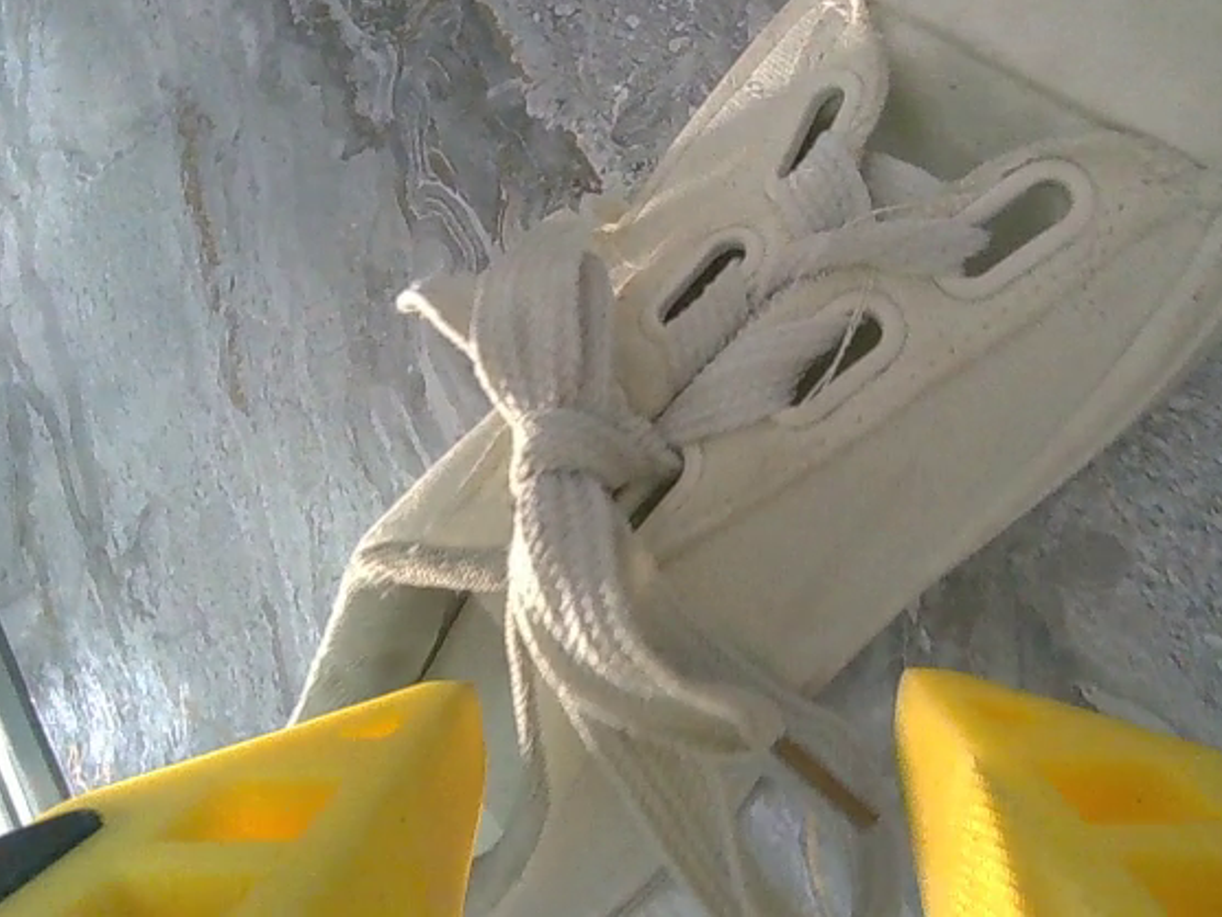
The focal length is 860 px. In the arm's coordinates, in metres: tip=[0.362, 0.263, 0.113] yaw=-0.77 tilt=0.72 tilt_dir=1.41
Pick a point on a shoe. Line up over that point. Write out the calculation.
Shoe: at (1014, 159)
Spot straight below the gripper: (745, 686)
Error right in the image ≈ 0.034 m
Error up in the image ≈ 0.070 m
Image right, in the arm's axes = (cos(yaw), sin(yaw)) = (cos(-0.77), sin(-0.77)) = (0.718, -0.696)
Image up, in the arm's axes = (-sin(yaw), cos(yaw)) = (0.696, 0.718)
Move = error right × image right + error up × image up = 0.034 × (0.718, -0.696) + 0.070 × (0.696, 0.718) = (0.073, 0.027) m
Target = tip + move = (0.362, 0.263) + (0.073, 0.027) = (0.435, 0.290) m
Length of the move = √(0.073² + 0.027²) = 0.078 m
Lined up already (within 0.02 m)? 0.078 ≥ 0.02, so no
